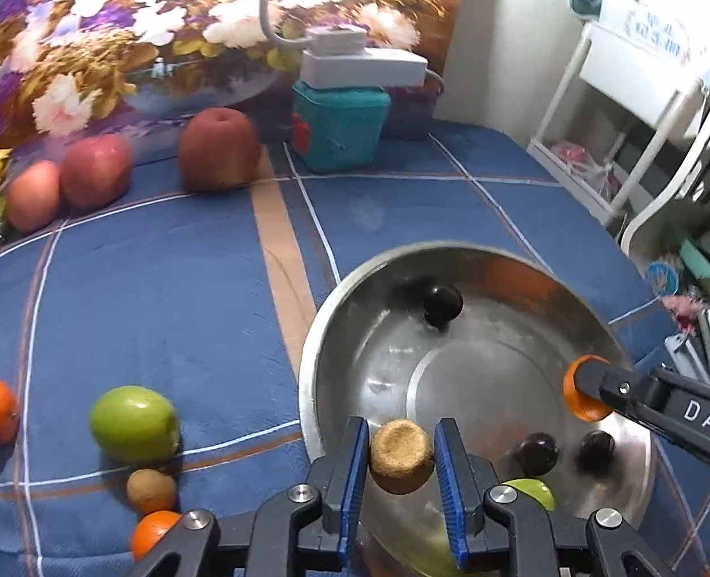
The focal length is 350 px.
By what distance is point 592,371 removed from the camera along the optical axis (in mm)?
138

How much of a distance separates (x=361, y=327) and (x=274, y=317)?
0.177ft

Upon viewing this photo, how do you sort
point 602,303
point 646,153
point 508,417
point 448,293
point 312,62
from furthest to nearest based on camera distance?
point 646,153 → point 602,303 → point 312,62 → point 448,293 → point 508,417

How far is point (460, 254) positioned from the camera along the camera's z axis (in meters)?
0.238

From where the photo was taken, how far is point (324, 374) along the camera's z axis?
0.549 feet

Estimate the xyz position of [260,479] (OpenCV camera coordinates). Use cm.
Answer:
(-4.9, 9.1, 15.0)

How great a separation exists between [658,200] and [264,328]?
1.539 feet

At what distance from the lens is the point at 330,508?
7.1 centimetres

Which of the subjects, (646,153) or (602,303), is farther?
(646,153)

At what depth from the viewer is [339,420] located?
0.165 m

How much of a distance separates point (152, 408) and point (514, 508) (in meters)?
0.151

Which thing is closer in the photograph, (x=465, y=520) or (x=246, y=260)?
(x=465, y=520)

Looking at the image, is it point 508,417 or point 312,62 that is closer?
point 508,417

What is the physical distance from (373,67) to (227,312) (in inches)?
9.47

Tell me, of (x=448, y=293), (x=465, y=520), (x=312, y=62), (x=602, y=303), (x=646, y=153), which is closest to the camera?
(x=465, y=520)

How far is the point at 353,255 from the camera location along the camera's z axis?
0.253 m

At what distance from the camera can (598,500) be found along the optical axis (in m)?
0.150

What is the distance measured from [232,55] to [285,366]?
310 millimetres

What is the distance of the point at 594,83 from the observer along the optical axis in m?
0.394

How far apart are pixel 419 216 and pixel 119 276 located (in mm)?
253

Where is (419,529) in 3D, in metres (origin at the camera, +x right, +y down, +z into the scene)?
(0.029, 0.119, 0.142)

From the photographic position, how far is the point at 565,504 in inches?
6.04

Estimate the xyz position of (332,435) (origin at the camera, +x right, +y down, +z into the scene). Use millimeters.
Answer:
(-12, 67, 151)
